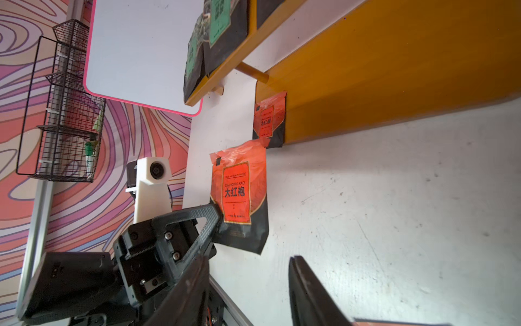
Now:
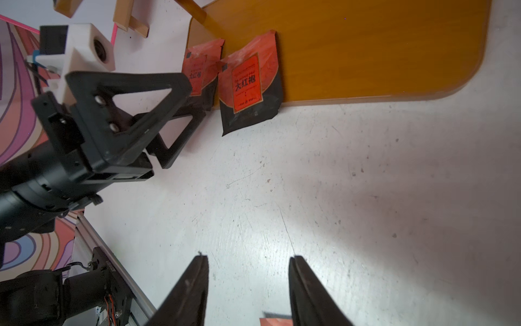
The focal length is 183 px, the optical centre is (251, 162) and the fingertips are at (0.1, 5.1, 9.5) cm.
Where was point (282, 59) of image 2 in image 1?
[340, 96]
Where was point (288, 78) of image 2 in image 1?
[347, 110]
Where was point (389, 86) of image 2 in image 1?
[450, 100]
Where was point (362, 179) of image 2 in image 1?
[437, 183]
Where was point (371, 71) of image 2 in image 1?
[428, 91]
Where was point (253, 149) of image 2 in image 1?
[323, 169]
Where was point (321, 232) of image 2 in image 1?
[403, 236]
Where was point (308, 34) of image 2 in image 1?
[360, 74]
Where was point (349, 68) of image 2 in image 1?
[405, 92]
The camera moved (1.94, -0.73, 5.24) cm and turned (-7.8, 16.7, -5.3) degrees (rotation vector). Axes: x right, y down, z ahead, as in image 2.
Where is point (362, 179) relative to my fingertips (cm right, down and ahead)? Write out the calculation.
In image 1: (437, 183)
Lens distortion: small, but non-square pixels can throw off triangulation
Estimated depth ≈ 13.8 cm
Right of the camera = (x - centre x) * depth / focal length = (362 - 251) * 13.8 / 183 = 8.4 cm
Down from the camera = (y - centre y) * depth / focal length = (179 - 162) * 13.8 / 183 = 1.3 cm
From the fingertips = (right, down, depth) - fingertips = (8.4, 1.3, 13.8) - (0.1, 5.1, 9.5) = (8.3, -3.8, 4.3) cm
Between the fingers? no
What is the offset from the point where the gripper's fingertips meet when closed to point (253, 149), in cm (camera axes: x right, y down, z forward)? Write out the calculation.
In image 1: (323, 169)
Lens distortion: small
With the camera's turn undone = (323, 169) rotated by (7.8, -16.7, 5.3) degrees = (267, 148)
Disparity in x = 267 - 253 = 14 px
Pixels from centre = 267 - 251 = 16 px
Depth = (focal length * move right - pixels from centre * move ahead) / disparity = (183 * 1.94 - 16 * 5.24) / 14 = (355.02 - 83.84) / 14 = 271.18 / 14 = 19.4 cm
Right of the camera = (x - centre x) * depth / focal length = (253 - 251) * 19.4 / 183 = 0.2 cm
Down from the camera = (y - centre y) * depth / focal length = (149 - 162) * 19.4 / 183 = -1.4 cm
From the fingertips = (right, down, depth) - fingertips = (0.2, -1.4, 19.4) - (0.1, 5.1, 9.5) = (0.1, -6.5, 9.9) cm
Between the fingers? no
